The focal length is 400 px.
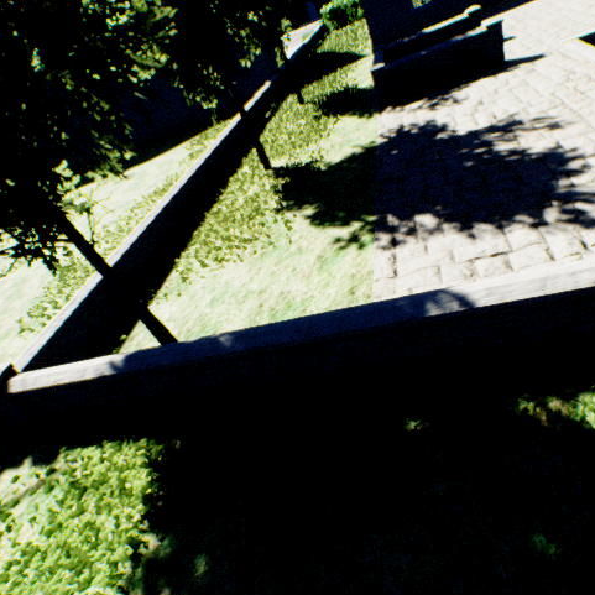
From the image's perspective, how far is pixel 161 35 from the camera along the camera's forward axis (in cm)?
489

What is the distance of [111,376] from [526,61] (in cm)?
1216

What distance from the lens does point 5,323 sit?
10.2 meters

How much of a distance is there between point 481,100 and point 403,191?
411 centimetres

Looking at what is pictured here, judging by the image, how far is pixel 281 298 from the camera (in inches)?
244

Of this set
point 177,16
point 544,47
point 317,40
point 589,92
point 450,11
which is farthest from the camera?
point 317,40

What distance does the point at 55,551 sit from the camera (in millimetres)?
4202

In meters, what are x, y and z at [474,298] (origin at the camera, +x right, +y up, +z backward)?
(1.60, -0.01, -3.46)

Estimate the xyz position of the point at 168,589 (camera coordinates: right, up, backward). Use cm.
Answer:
(-110, -253, -345)

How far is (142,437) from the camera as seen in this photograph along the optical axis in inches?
198

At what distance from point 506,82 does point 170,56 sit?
8124 mm

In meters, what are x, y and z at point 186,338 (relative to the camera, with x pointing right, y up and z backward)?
(-1.74, -0.66, -6.42)

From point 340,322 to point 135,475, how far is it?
2.92m

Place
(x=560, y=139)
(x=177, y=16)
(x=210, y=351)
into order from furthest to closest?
(x=177, y=16) > (x=560, y=139) > (x=210, y=351)

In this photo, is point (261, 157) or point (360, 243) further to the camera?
point (261, 157)

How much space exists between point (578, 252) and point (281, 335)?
3596mm

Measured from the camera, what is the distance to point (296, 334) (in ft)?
13.4

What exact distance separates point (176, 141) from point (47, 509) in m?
20.1

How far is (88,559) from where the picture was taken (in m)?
3.96

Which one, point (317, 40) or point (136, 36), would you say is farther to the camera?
point (317, 40)

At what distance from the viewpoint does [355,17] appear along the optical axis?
3403cm

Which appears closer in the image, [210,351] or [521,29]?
[210,351]

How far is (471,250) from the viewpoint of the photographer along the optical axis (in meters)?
5.24
